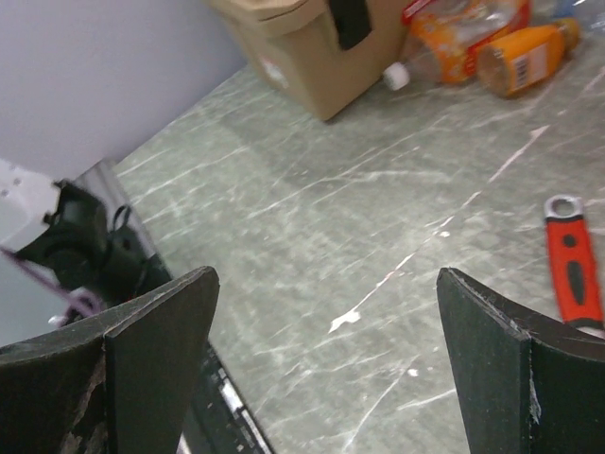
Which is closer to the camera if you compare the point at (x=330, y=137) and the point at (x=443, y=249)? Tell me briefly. The point at (x=443, y=249) is closer.
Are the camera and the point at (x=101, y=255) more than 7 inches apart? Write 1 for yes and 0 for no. 1
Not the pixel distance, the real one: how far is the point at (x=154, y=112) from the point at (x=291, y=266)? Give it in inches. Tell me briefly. Best guess: 17.0 inches.
